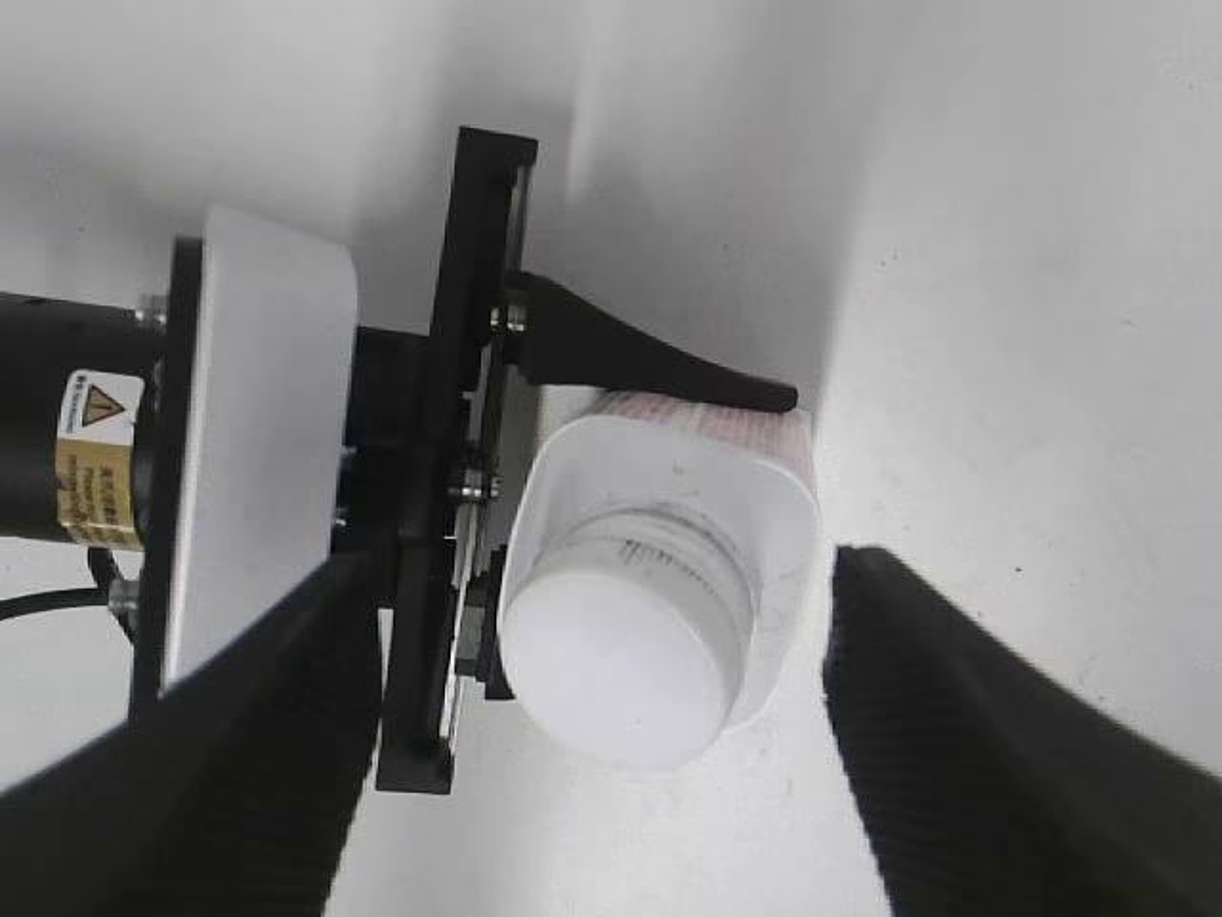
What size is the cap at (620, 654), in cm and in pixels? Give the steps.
True size: about 4.1 cm
Opposite edges: (574, 747), (687, 521)
Size in the image = sqrt((687 - 574)^2 + (747 - 521)^2) = 253 px
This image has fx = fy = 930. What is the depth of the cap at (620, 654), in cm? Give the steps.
Distance = focal length * true size / size in the image = 930 * 4.1 / 253 = 15.1 cm
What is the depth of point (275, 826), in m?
0.087
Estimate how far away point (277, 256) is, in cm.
13.5
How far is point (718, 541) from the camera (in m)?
0.157
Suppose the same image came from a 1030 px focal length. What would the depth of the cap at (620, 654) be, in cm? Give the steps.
Distance = focal length * true size / size in the image = 1030 * 4.1 / 253 = 16.7 cm
